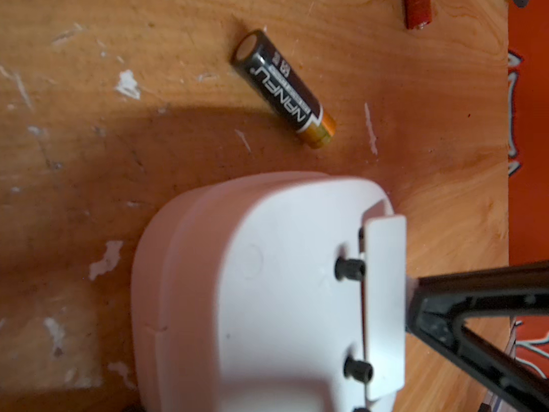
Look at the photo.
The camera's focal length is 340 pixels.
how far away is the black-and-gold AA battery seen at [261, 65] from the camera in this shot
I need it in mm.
111 mm
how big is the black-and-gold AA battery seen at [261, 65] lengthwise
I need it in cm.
5.0 cm
